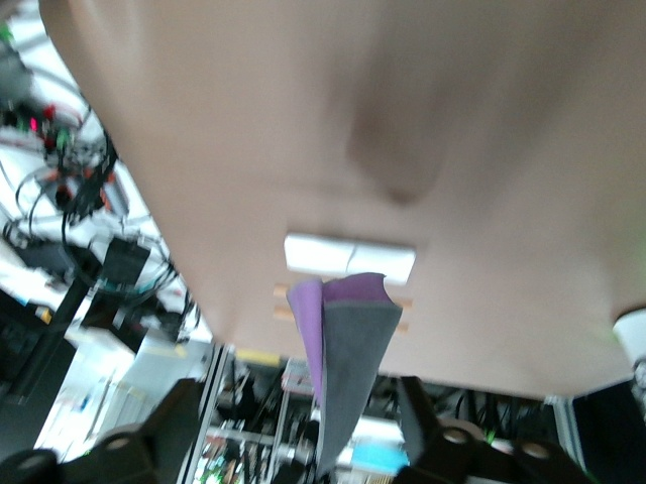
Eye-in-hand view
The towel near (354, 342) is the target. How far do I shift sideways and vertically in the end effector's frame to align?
3.4 centimetres to the right and 3.0 centimetres down

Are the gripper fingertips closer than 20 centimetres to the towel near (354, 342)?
Yep

